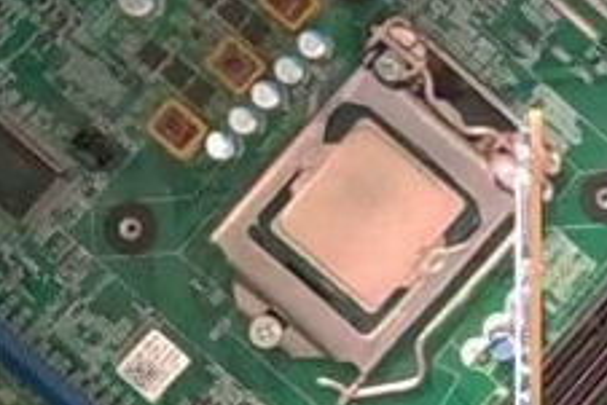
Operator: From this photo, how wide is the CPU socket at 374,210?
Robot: ~48 mm
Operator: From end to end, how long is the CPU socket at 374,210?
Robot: ~67 mm
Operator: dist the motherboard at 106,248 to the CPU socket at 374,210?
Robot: ~61 mm
